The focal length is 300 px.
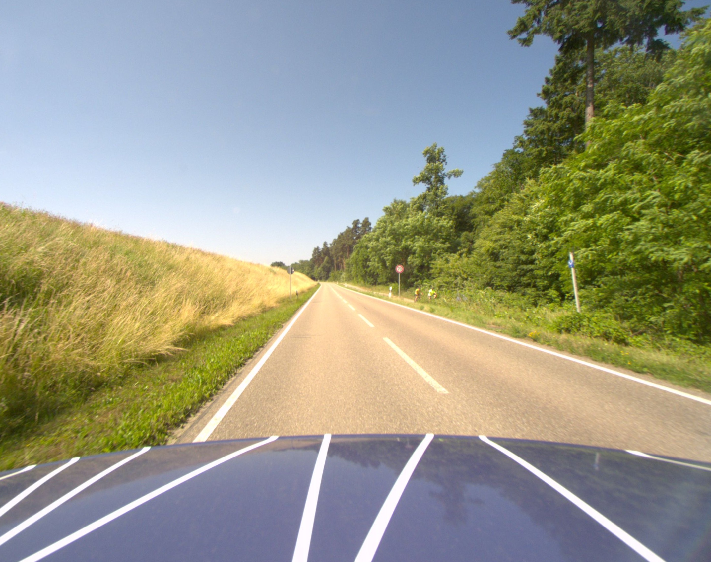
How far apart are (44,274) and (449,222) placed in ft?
132

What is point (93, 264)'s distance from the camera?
8.19 m

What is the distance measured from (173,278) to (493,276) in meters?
24.6

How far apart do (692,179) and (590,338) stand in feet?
13.7

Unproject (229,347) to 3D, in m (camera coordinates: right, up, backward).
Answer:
(-3.12, -1.63, -7.18)

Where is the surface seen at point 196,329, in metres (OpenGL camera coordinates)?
(-4.63, -1.41, -8.33)

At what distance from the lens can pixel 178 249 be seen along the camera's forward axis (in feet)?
65.3

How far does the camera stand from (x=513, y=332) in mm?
8297

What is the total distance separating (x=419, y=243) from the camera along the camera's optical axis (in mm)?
36149

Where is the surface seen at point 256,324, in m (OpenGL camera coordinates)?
(-3.56, -1.54, -10.42)

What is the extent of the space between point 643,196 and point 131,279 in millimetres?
15619

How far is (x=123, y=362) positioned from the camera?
207 inches

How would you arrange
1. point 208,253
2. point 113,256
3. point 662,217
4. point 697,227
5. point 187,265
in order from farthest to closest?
point 208,253 → point 187,265 → point 113,256 → point 662,217 → point 697,227

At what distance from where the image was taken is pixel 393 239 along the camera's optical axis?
131 ft

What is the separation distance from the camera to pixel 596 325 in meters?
7.79

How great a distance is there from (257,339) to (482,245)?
30.1m

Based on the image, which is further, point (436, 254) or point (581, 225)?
point (436, 254)

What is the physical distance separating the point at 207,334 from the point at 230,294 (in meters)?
5.58

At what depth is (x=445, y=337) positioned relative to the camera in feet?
28.4

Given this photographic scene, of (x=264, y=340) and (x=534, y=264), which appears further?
(x=534, y=264)

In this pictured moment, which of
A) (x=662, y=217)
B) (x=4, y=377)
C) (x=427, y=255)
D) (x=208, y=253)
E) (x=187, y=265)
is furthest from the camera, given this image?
(x=427, y=255)

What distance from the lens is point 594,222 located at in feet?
33.3

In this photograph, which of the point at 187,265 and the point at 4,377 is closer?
the point at 4,377
